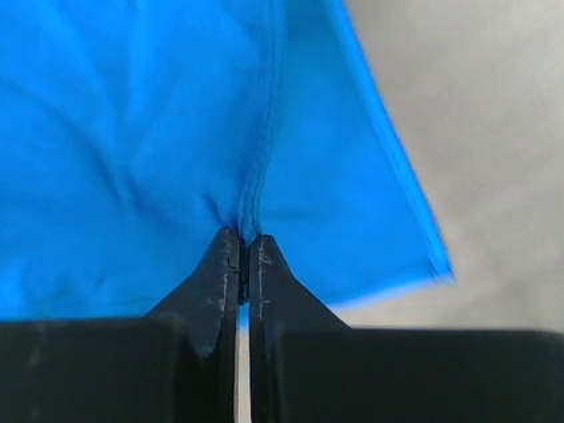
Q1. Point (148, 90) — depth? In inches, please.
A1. 9.2 inches

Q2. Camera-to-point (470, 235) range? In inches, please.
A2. 10.3 inches

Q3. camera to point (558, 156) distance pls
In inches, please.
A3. 9.2 inches

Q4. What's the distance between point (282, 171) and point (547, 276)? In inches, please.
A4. 5.6 inches

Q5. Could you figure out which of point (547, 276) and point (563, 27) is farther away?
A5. point (547, 276)

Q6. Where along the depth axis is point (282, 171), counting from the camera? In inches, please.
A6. 9.9 inches

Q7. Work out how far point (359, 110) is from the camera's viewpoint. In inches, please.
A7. 9.4 inches

